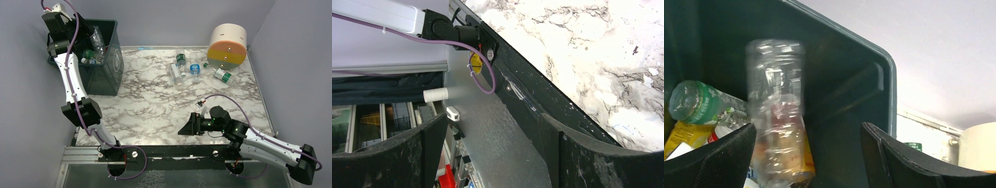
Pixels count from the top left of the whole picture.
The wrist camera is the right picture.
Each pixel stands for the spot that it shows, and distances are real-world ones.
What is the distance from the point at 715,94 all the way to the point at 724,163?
10.29 inches

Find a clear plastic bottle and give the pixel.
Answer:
(776, 118)

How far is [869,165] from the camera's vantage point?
126 mm

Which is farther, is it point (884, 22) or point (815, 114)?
point (884, 22)

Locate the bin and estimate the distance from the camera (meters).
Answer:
[844,92], 0.327 meters

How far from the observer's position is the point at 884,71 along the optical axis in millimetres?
272

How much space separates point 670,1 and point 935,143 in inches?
33.03

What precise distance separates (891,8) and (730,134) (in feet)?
1.26

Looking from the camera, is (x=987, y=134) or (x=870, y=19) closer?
(x=870, y=19)

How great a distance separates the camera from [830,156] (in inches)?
12.15

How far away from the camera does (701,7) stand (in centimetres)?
24.0

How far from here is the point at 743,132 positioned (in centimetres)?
12.2

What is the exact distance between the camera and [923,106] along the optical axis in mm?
746

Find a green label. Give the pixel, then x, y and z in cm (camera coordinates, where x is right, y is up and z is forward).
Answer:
(701, 103), at (-18.5, -1.3, 29.6)

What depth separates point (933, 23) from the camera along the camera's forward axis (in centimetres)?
42.9

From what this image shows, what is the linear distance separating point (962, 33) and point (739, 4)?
16.58 inches

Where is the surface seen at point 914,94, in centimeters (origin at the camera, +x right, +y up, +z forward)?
(26.4, -0.1, 68.2)

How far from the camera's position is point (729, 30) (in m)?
0.27

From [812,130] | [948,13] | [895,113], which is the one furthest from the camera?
[948,13]

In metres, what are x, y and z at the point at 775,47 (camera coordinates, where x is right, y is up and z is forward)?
(-0.066, 0.056, 0.257)
